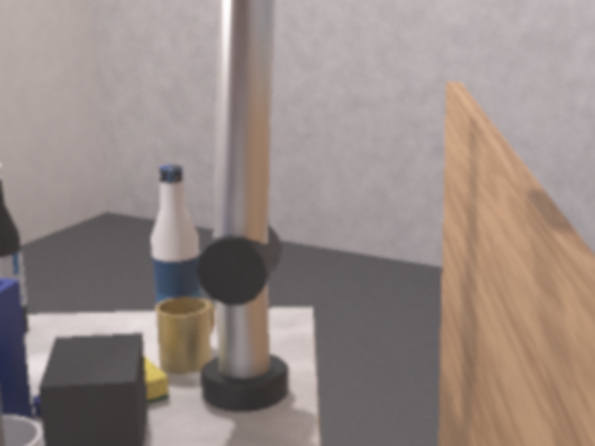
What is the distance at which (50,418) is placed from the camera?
3.981ft

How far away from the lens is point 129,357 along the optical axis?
126.9 cm

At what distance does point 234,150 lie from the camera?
1.282m

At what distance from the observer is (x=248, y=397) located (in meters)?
1.345

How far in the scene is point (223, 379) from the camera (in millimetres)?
1359

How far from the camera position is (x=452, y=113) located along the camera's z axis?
4.991 ft
